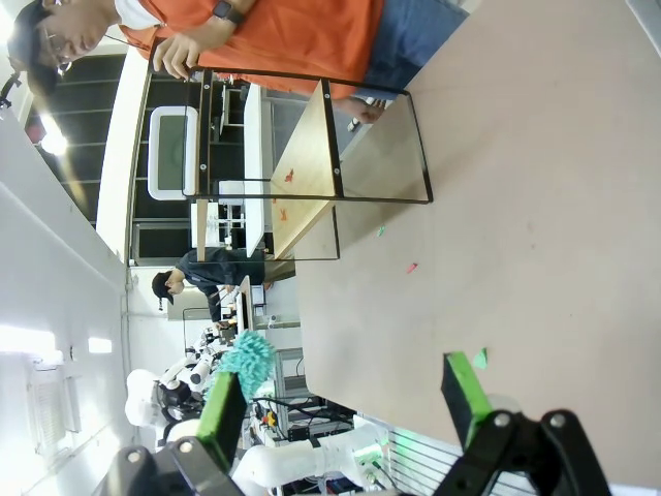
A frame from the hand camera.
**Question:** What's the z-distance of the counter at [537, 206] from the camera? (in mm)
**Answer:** 361

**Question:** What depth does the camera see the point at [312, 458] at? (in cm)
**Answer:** 92.3

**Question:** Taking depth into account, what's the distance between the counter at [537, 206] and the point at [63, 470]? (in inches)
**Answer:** 134.2

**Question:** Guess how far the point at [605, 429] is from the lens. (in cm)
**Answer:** 26.3

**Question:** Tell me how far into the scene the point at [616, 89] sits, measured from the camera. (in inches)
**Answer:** 9.7

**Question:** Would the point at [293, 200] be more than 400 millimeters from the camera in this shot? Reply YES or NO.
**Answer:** YES

